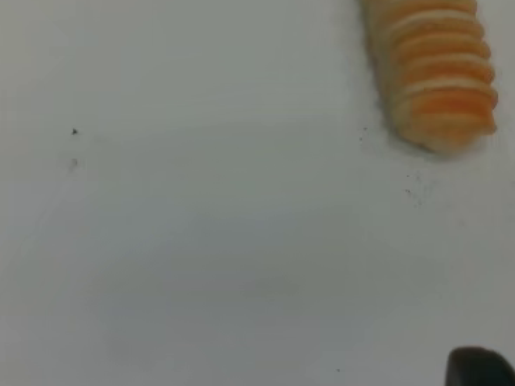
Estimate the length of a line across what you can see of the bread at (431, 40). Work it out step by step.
True size ≈ 6.4 cm
Edge pixels: (372, 56), (482, 27)
Size in the image = sqrt((482 - 372)^2 + (56 - 27)^2) = 114 px
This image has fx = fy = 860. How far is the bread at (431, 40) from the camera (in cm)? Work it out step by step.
Distance from the camera = focal length * true size / size in the image = 860 * 6.4 / 114 = 48.3 cm
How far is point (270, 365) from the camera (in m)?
0.438
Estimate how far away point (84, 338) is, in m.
0.443
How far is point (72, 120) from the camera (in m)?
0.501
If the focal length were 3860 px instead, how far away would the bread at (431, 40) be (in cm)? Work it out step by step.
Distance from the camera = focal length * true size / size in the image = 3860 * 6.4 / 114 = 216.7 cm
